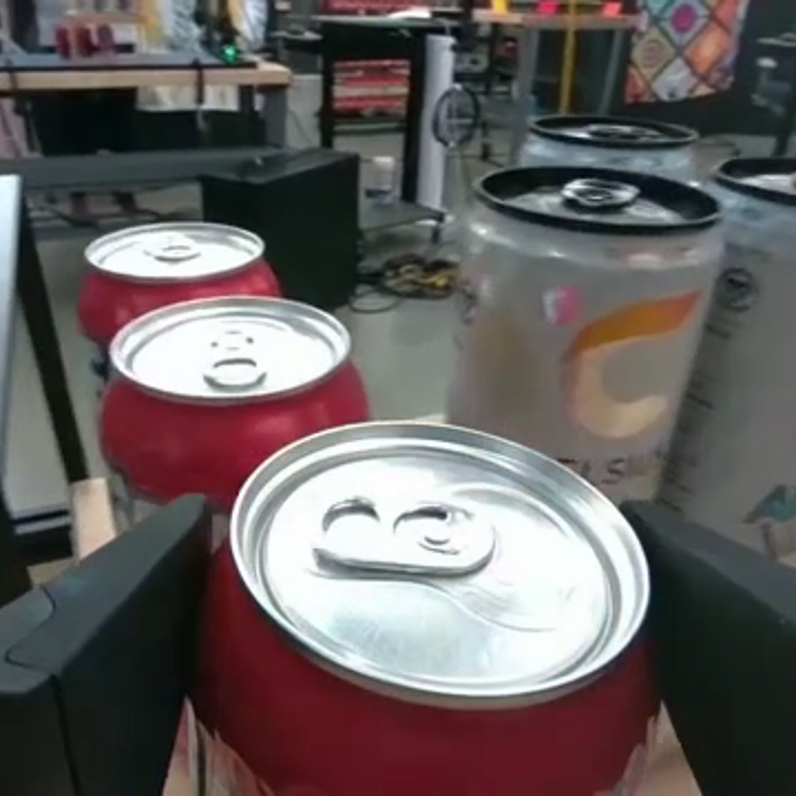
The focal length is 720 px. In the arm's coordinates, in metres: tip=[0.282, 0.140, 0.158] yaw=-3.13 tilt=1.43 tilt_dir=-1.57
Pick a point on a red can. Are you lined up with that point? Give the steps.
Red can: at (423, 598)
Going straight down, the gripper lands at: (417, 529)
Error right in the image ≈ -0.001 m
Error up in the image ≈ -0.023 m
Image right, in the arm's axes = (cos(yaw), sin(yaw)) = (cos(-3.13), sin(-3.13)) = (-1.000, -0.012)
Image up, in the arm's axes = (-sin(yaw), cos(yaw)) = (0.012, -1.000)
Move = error right × image right + error up × image up = -0.001 × (-1.000, -0.012) + (-0.023) × (0.012, -1.000) = (0.001, 0.023) m
Goal = tip + move = (0.282, 0.140) + (0.001, 0.023) = (0.283, 0.163) m
Length of the move = √(0.001² + 0.023²) = 0.023 m
Lined up (within 0.02 m)? 0.023 ≥ 0.02, so no
